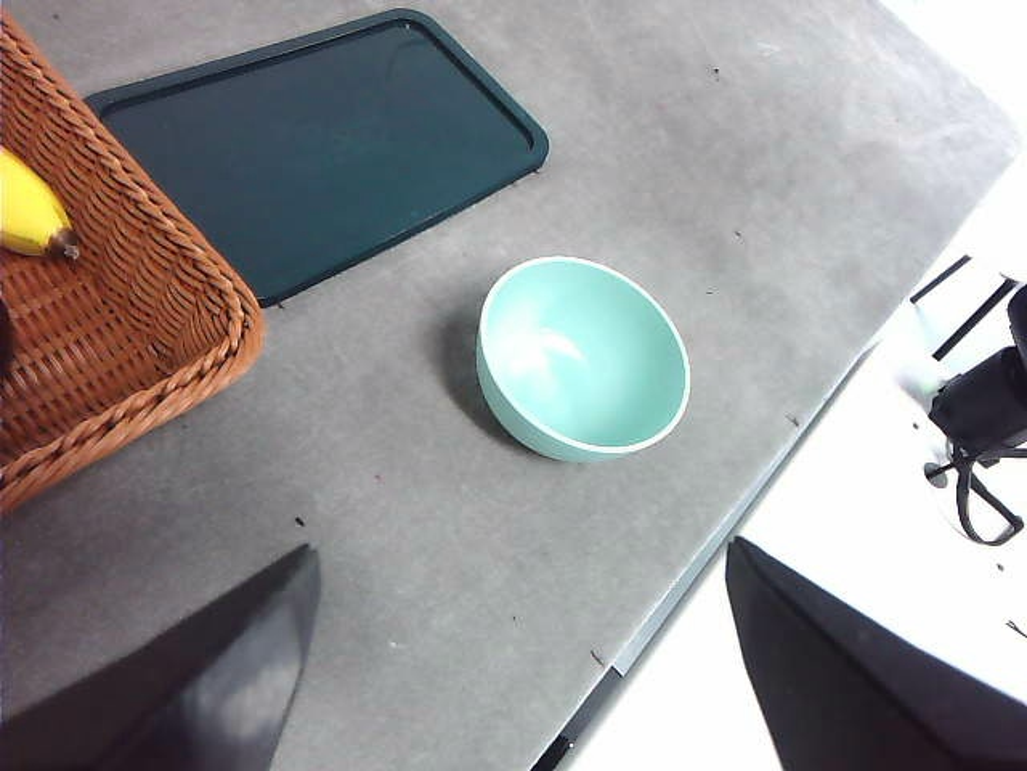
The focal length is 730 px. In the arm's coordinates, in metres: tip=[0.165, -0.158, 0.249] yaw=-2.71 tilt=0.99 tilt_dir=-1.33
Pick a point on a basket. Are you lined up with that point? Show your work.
Basket: pixel (137, 330)
Spot straight below the gripper: (375, 760)
Gap right in the image ≈ -0.138 m
Gap up in the image ≈ 0.177 m
Image right, in the arm's axes = (cos(yaw), sin(yaw)) = (cos(-2.71), sin(-2.71)) = (-0.908, -0.418)
Image up, in the arm's axes = (-sin(yaw), cos(yaw)) = (0.418, -0.908)
Move = gap right · image right + gap up · image up = -0.138 · (-0.908, -0.418) + 0.177 · (0.418, -0.908) = (0.199, -0.103) m
Target = tip + move = (0.165, -0.158) + (0.199, -0.103) = (0.364, -0.261) m
Length of the move = √(0.199² + (-0.103)²) = 0.224 m
Lined up (within 0.02 m)? 0.224 ≥ 0.02, so no
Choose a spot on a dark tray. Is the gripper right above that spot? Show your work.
Dark tray: pixel (312, 151)
Spot straight below the gripper: (375, 760)
Gap right in the image ≈ -0.080 m
Gap up in the image ≈ 0.332 m
Image right, in the arm's axes = (cos(yaw), sin(yaw)) = (cos(-2.71), sin(-2.71)) = (-0.908, -0.418)
Image up, in the arm's axes = (-sin(yaw), cos(yaw)) = (0.418, -0.908)
Move = gap right · image right + gap up · image up = -0.080 · (-0.908, -0.418) + 0.332 · (0.418, -0.908) = (0.211, -0.268) m
Target = tip + move = (0.165, -0.158) + (0.211, -0.268) = (0.376, -0.426) m
Length of the move = √(0.211² + (-0.268)²) = 0.341 m
Lined up (within 0.02 m)? 0.341 ≥ 0.02, so no
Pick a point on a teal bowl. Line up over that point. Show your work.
Teal bowl: pixel (583, 360)
Spot straight below the gripper: (375, 760)
Gap right in the image ≈ 0.100 m
Gap up in the image ≈ 0.222 m
Image right, in the arm's axes = (cos(yaw), sin(yaw)) = (cos(-2.71), sin(-2.71)) = (-0.908, -0.418)
Image up, in the arm's axes = (-sin(yaw), cos(yaw)) = (0.418, -0.908)
Move = gap right · image right + gap up · image up = 0.100 · (-0.908, -0.418) + 0.222 · (0.418, -0.908) = (0.002, -0.243) m
Target = tip + move = (0.165, -0.158) + (0.002, -0.243) = (0.167, -0.401) m
Length of the move = √(0.002² + (-0.243)²) = 0.243 m
Already lined up (within 0.02 m)? 0.243 ≥ 0.02, so no
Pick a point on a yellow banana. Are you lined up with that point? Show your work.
Yellow banana: pixel (34, 217)
Spot straight below the gripper: (375, 760)
Gap right in the image ≈ -0.181 m
Gap up in the image ≈ 0.200 m
Image right, in the arm's axes = (cos(yaw), sin(yaw)) = (cos(-2.71), sin(-2.71)) = (-0.908, -0.418)
Image up, in the arm's axes = (-sin(yaw), cos(yaw)) = (0.418, -0.908)
Move = gap right · image right + gap up · image up = -0.181 · (-0.908, -0.418) + 0.200 · (0.418, -0.908) = (0.248, -0.106) m
Target = tip + move = (0.165, -0.158) + (0.248, -0.106) = (0.413, -0.264) m
Length of the move = √(0.248² + (-0.106)²) = 0.270 m
Lined up (within 0.02 m)? 0.270 ≥ 0.02, so no
